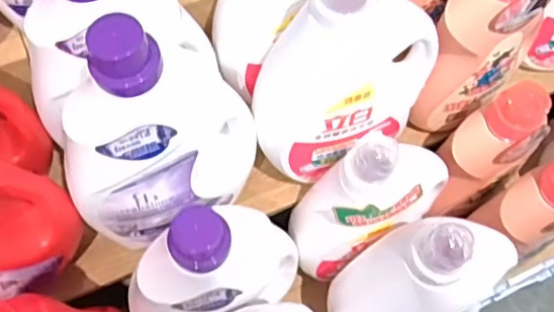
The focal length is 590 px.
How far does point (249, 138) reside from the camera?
2.377 ft

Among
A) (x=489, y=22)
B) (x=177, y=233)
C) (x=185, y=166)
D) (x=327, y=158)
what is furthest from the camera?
(x=327, y=158)

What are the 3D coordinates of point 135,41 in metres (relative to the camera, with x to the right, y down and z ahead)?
(-0.115, -0.094, 0.483)

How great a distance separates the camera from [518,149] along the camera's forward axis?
2.428 feet

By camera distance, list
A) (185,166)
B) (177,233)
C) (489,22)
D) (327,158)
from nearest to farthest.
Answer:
(177,233) → (185,166) → (489,22) → (327,158)

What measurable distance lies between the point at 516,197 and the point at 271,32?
35.8 cm

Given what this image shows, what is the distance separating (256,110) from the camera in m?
0.70

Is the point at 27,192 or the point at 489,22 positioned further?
the point at 489,22

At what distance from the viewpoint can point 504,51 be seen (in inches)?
28.38

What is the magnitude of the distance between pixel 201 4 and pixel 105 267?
1.198ft

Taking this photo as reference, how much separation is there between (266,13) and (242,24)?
0.137 feet

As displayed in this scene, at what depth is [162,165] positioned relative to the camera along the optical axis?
1.916ft

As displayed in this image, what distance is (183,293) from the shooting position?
23.59 inches

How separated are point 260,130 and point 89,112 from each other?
222 mm

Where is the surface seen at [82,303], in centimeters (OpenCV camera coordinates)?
(-24.6, 18.6, 74.9)

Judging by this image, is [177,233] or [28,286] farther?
[28,286]

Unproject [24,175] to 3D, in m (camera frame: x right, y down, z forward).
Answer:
(-0.255, 0.020, 0.598)

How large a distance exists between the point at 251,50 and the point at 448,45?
9.30 inches

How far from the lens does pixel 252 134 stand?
72.1cm

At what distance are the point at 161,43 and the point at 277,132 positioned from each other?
170 mm

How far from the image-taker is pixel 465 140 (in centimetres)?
75.0

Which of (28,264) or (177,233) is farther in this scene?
(28,264)

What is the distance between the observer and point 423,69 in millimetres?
717
